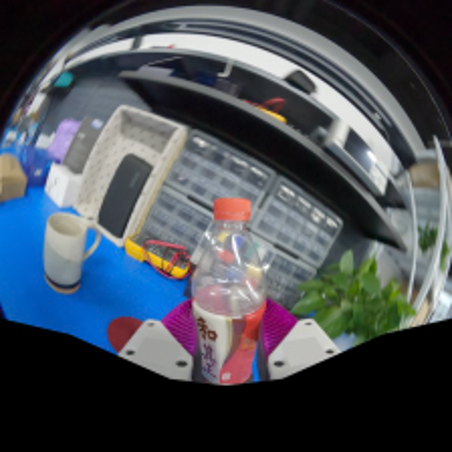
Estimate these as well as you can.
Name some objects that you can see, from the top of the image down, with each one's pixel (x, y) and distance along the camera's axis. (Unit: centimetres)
beige storage basket: [158, 140]; 44.7 cm
black speaker: [132, 174]; 38.5 cm
yellow multimeter: [160, 259]; 40.7 cm
red round object: [120, 331]; 18.4 cm

